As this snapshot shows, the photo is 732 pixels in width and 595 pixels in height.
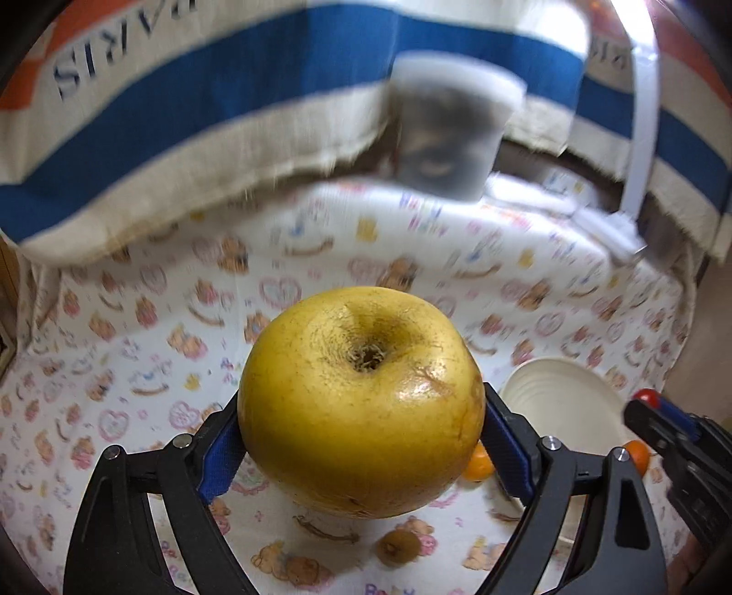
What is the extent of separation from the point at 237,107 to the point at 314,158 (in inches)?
2.32

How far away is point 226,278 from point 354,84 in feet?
0.586

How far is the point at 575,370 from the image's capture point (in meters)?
0.236

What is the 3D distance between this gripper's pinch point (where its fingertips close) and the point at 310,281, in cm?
11.3

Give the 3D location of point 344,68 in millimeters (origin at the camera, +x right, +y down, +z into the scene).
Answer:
(-12, -138, 120)

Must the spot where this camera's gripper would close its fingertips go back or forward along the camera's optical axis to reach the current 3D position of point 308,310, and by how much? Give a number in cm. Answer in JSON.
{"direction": "back", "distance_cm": 4.3}

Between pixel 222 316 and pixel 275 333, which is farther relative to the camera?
pixel 222 316

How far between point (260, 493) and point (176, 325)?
0.589ft

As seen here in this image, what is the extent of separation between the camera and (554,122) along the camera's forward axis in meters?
0.167

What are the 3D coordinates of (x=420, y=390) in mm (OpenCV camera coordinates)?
(14, 22, 70)

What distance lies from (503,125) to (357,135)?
0.113 meters

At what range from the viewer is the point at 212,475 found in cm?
6.2

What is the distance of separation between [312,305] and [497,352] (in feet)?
0.772

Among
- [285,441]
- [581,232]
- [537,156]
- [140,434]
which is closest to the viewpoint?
[285,441]

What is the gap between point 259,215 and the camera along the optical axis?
0.184m

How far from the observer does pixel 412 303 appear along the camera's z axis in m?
0.092

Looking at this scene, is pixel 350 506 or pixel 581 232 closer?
pixel 350 506

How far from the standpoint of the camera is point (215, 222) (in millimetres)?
186

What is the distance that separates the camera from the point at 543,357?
0.241 metres

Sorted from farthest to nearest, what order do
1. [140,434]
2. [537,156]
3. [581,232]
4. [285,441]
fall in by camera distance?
[537,156] → [581,232] → [140,434] → [285,441]

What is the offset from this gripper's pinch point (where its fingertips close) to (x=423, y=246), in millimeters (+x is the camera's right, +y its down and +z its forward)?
(43, -78, 69)

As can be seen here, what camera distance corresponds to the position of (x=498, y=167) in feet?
0.870

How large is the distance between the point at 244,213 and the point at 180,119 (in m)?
0.086

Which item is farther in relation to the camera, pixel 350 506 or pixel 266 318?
pixel 266 318

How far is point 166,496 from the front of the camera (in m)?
0.044

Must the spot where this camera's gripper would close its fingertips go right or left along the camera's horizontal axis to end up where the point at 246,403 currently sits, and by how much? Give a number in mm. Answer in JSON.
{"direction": "left", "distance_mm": 35}

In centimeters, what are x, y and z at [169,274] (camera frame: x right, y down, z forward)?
(-17.8, -2.8, 21.0)
